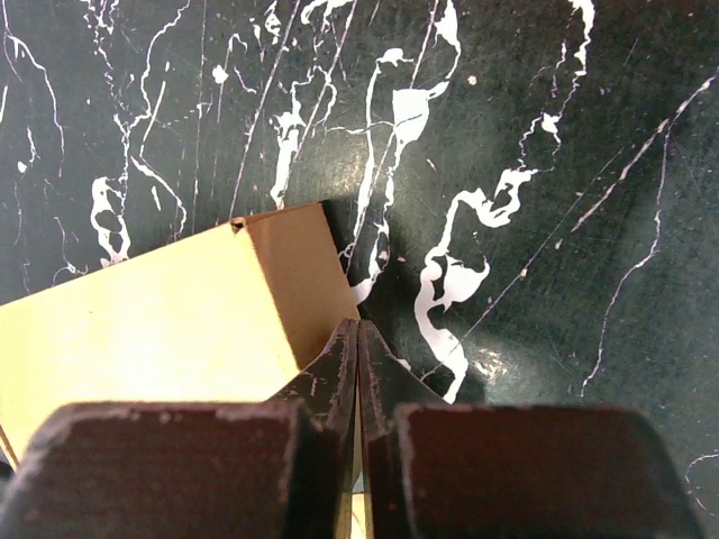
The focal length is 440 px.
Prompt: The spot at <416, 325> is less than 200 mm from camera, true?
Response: Yes.

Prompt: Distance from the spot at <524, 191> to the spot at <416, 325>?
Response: 63 mm.

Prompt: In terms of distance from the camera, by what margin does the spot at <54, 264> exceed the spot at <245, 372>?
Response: 101 mm.

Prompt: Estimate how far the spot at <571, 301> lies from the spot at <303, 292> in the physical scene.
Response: 90 mm.

